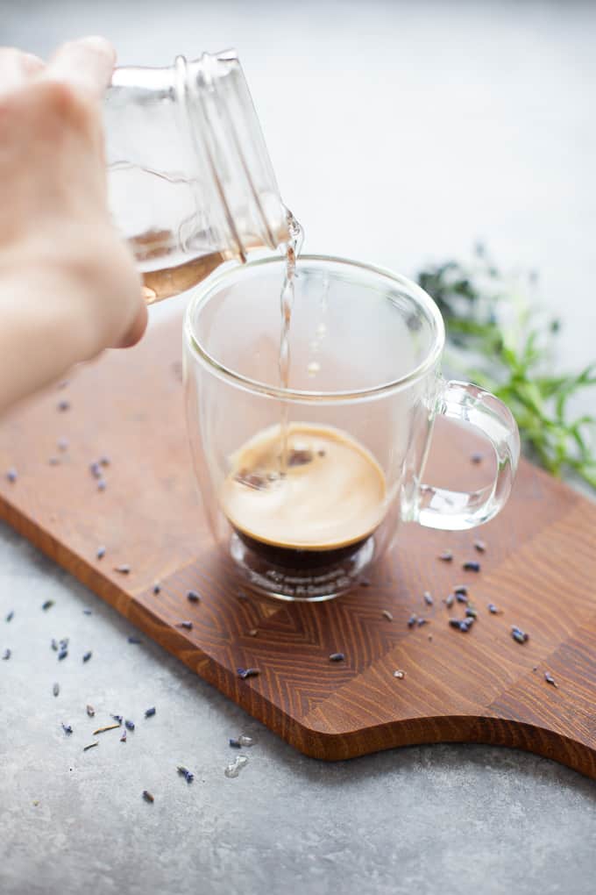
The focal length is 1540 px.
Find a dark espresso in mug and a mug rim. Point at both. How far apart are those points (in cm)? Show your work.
Dark espresso in mug: at (304, 497), depth ≈ 53.8 cm
Mug rim: at (306, 394), depth ≈ 48.5 cm
Gap across the image ≈ 3.4 cm
Depth gap = 53.8 - 48.5 = 5.3 cm
Straight-line distance = √(gap across the image² + depth gap²) = √(3.4² + 5.3²) = 6.3 cm
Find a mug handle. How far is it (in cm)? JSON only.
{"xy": [502, 444], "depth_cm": 50.5}
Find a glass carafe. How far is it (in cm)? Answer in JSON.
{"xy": [188, 170], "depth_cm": 46.4}
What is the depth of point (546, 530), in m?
0.575
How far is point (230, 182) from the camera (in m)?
0.460
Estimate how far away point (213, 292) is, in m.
0.527
